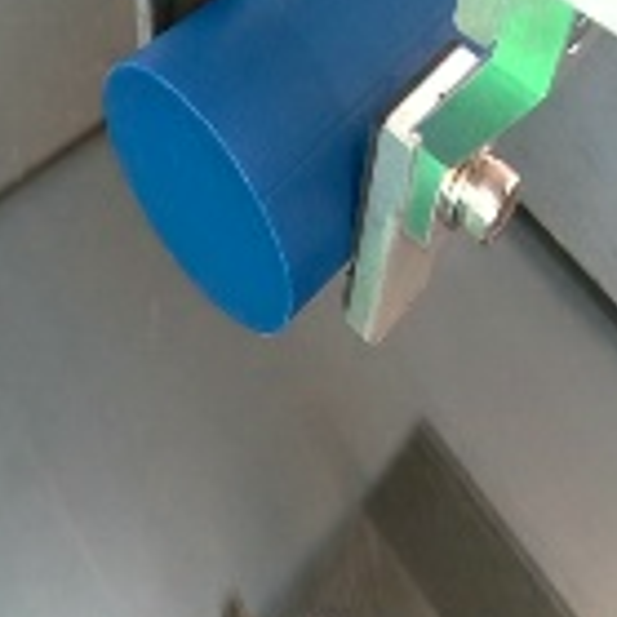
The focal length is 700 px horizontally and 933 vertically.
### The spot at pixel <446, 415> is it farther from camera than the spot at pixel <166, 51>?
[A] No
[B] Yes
B

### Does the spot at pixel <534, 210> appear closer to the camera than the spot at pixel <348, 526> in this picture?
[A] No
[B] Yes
A

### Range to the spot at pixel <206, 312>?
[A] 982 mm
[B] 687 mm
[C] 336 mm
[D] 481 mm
C

